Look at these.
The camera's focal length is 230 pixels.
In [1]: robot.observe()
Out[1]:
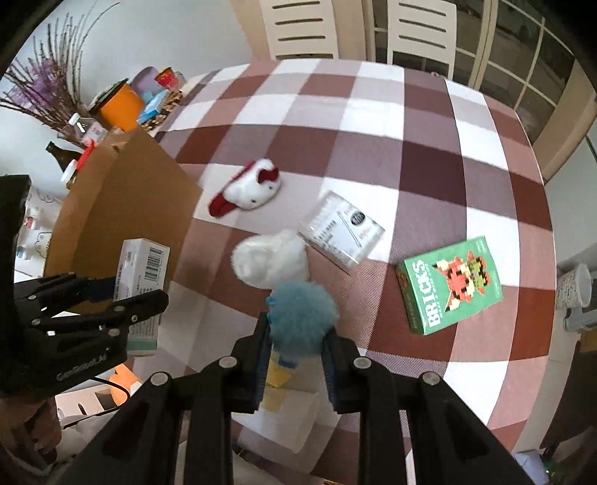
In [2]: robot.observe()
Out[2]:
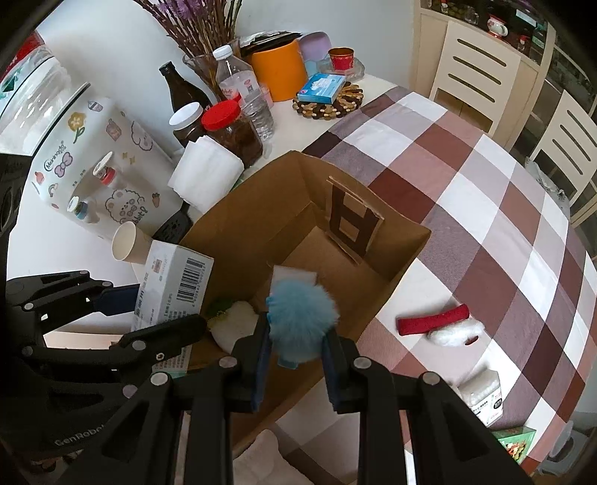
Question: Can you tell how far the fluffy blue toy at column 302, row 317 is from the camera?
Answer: 10.3 cm.

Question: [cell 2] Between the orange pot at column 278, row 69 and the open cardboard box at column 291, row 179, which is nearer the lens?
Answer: The open cardboard box.

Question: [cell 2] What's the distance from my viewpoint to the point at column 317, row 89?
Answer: 35.9 cm.

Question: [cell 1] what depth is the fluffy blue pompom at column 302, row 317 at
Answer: 9.4 cm.

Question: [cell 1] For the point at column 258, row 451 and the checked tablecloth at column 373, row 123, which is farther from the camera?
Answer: The checked tablecloth at column 373, row 123.

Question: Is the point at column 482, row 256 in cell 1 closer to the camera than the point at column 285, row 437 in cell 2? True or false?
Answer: True.

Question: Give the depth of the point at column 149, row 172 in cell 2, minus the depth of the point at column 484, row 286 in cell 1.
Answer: 11.8 cm.

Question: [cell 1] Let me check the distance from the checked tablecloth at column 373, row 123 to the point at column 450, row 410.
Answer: 33.5 cm.

